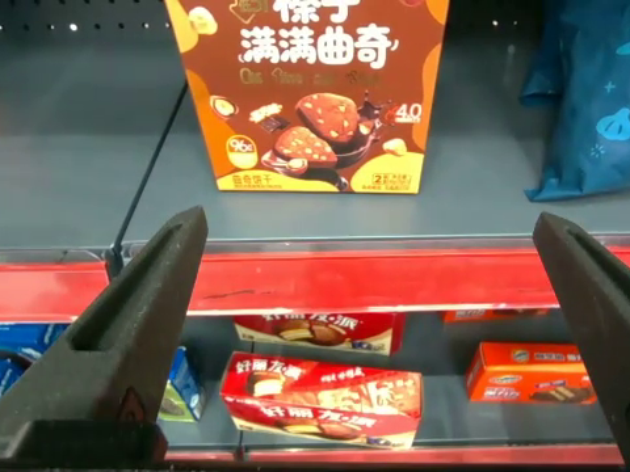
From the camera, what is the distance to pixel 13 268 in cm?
27.3

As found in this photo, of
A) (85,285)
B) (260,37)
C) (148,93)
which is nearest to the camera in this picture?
(260,37)

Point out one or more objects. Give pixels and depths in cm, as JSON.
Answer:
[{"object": "brown cardboard box", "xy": [313, 92], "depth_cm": 23.2}]

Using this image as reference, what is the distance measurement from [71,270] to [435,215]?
22.8 centimetres

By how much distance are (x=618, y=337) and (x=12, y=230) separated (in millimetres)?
335

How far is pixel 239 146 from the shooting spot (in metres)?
0.264

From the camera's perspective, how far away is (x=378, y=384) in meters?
0.492

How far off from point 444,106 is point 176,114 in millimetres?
225

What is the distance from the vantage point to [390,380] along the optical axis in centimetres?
49.3

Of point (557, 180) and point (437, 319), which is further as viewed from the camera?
point (437, 319)

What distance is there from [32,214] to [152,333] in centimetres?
26.7

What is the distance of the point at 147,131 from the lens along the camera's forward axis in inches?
13.81

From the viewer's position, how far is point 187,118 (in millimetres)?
361

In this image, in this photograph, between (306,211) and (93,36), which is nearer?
(306,211)

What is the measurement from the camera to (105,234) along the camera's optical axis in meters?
0.285

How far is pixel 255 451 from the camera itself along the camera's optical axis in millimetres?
558

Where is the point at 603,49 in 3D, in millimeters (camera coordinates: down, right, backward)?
(-109, 167, -234)

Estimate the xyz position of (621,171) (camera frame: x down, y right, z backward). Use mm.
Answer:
(-39, 182, -240)
